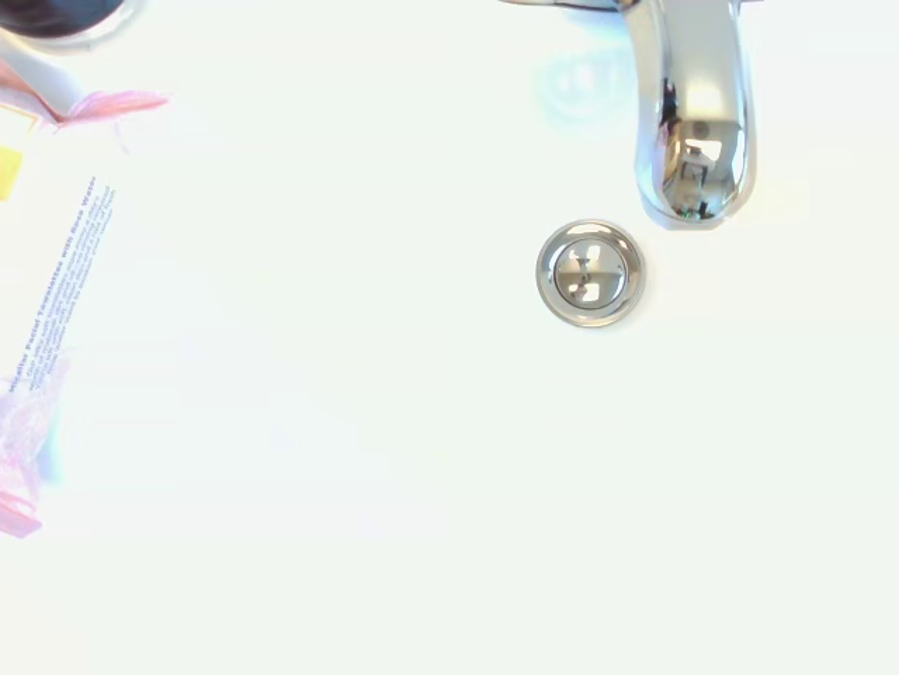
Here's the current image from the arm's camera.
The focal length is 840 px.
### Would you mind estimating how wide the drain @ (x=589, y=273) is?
Around 5.8 cm

